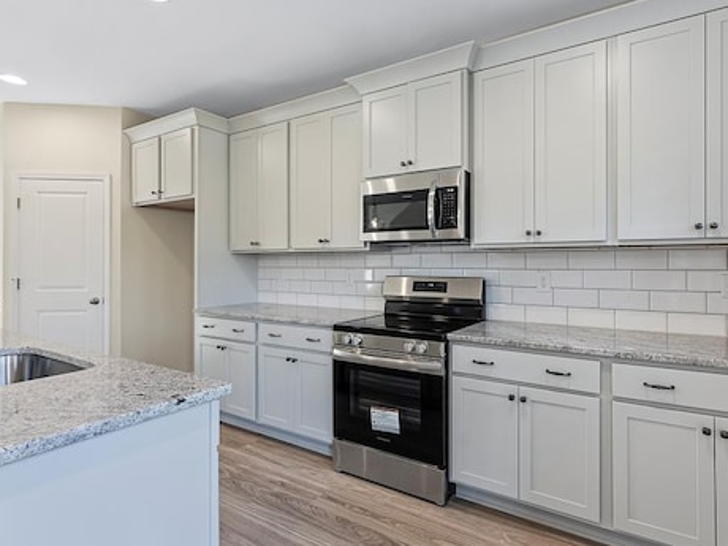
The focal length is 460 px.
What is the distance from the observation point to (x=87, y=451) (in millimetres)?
1053

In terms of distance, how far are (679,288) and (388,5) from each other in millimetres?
2103

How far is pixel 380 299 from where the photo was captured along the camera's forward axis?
3502mm

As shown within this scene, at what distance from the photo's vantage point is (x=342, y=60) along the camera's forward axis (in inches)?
120

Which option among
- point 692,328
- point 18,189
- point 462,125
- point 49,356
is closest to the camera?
point 49,356

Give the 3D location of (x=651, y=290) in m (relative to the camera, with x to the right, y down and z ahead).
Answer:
(1.53, 0.09, 2.31)

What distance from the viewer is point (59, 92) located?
3.88 m

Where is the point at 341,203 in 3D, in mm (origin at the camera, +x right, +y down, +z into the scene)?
(-148, -502, 3326)

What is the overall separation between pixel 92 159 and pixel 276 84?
6.17 ft

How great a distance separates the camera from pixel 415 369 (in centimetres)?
252

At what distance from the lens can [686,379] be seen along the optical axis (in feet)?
5.73

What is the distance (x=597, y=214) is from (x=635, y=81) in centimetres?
65

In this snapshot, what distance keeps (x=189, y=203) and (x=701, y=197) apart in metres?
3.89

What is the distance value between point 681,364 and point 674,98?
1.20 m

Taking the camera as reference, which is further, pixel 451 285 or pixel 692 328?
pixel 451 285

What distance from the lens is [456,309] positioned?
2.95m

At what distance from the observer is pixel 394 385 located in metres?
2.61

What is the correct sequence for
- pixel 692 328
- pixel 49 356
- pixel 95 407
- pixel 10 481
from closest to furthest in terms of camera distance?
pixel 10 481
pixel 95 407
pixel 49 356
pixel 692 328

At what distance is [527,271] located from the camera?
2.73 m

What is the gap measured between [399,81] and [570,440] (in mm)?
2238

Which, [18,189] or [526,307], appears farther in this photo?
[18,189]

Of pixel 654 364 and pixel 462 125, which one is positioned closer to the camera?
pixel 654 364

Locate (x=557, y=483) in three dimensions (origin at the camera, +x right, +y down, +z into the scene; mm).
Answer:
(908, 977, 2092)
